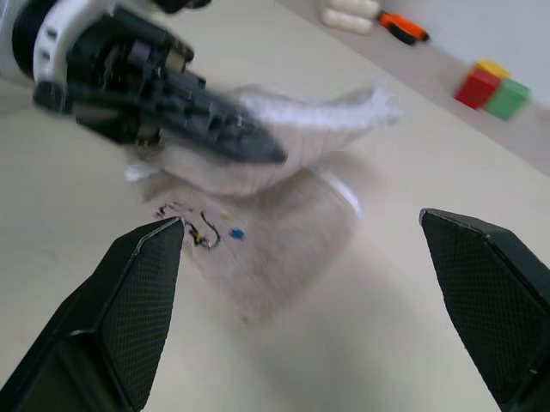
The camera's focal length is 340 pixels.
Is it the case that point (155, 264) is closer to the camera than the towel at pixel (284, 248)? Yes.
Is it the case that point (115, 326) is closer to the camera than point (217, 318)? Yes.
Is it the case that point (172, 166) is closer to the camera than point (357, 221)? Yes.
